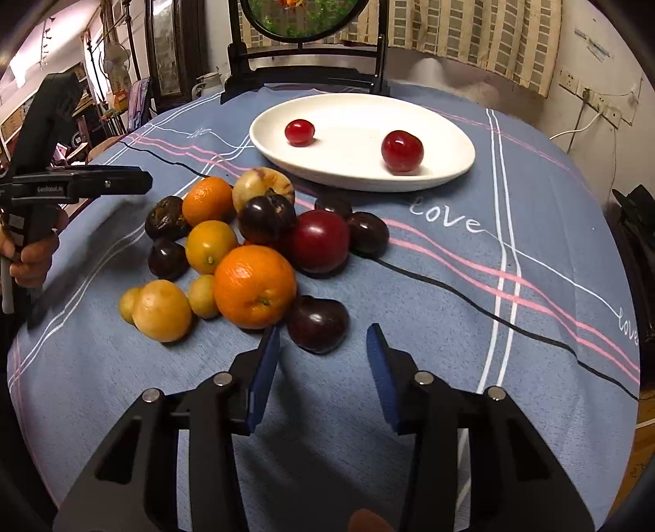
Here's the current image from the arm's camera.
### Estimate how far from the lens the point at (516, 354) is. (in mm) Answer in JSON.
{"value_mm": 115}

### Estimate how far from the lens the point at (376, 101) is. (in mm) Answer in JSON.
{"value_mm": 313}

### Estimate how far from the lens the point at (130, 379) is. (in mm) Answer in JSON.
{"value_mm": 112}

### Estimate how far from the lens the point at (415, 257) is. (in mm) Answer in JSON.
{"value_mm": 161}

### Estimate how far from the lens the point at (378, 252) is. (in mm) Answer in JSON.
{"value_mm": 170}

### Estimate how far from the lens the point at (368, 95) is. (in mm) Answer in JSON.
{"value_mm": 315}

### Compute the depth of the point at (121, 355) in camera coordinates. (in mm) Answer in JSON.
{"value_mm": 122}

